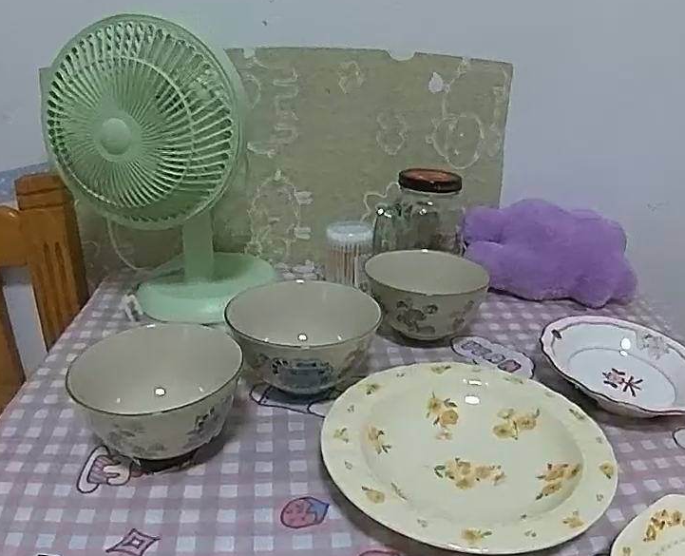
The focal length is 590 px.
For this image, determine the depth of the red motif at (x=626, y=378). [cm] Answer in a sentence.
It's roughly 51.4 centimeters from the lens.
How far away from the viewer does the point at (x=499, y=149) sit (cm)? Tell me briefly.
Roughly 72.3 centimeters.
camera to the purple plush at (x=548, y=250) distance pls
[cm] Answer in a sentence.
I'd estimate 67.1 centimeters.
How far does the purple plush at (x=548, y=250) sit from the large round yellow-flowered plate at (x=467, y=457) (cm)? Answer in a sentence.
It comes to 35.2 centimeters.
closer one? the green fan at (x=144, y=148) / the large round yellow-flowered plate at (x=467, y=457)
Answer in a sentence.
It looks like the large round yellow-flowered plate is nearer.
